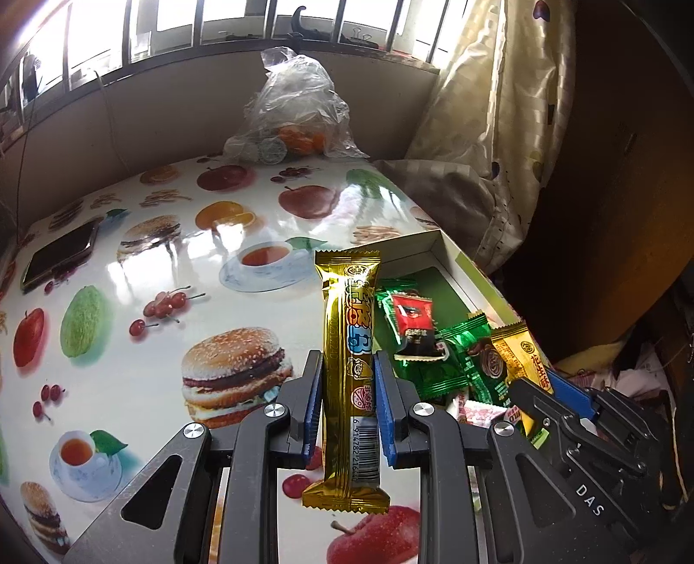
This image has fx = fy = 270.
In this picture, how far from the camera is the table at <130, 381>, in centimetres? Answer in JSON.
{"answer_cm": 16.3}
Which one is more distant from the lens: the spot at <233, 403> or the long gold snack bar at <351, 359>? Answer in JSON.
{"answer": "spot at <233, 403>"}
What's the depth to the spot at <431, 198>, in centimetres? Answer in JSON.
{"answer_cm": 56.9}
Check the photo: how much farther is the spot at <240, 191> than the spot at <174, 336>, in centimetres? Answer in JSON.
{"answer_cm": 14.2}
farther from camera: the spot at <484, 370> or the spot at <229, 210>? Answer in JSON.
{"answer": "spot at <229, 210>"}
